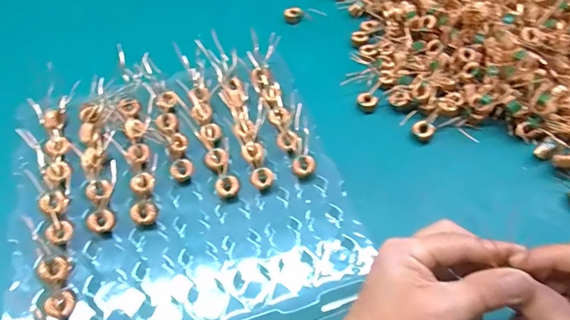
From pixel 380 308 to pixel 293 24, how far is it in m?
0.376

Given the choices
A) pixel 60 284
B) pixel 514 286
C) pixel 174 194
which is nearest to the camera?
pixel 514 286

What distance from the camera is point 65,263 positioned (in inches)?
12.76

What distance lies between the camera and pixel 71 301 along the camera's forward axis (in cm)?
30.9

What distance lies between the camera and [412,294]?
0.835ft

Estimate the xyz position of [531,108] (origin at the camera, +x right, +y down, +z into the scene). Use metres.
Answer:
(0.246, -0.051, 0.398)

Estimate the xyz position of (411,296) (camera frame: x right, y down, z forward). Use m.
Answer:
(0.080, 0.087, 0.254)

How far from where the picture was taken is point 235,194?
36.7 cm

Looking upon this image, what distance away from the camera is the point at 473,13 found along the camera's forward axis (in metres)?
0.432

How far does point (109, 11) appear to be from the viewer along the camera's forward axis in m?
1.167

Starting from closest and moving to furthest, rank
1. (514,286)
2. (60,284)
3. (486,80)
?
(514,286)
(60,284)
(486,80)

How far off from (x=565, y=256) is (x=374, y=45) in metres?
0.313

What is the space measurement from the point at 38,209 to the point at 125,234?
8.2 cm

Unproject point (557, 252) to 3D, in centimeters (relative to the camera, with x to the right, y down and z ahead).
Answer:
(16.6, 5.6, 24.3)

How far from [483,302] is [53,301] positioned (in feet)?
1.009

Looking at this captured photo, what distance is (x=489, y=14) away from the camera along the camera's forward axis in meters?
0.429

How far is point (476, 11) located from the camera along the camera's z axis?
0.429 metres

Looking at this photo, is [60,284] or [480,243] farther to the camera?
[60,284]

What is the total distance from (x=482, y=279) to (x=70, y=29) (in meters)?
1.193

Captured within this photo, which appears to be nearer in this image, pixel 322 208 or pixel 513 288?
pixel 513 288

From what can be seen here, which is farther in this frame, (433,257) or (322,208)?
(322,208)

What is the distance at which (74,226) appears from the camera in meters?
0.344

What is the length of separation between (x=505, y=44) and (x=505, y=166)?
12.9 cm
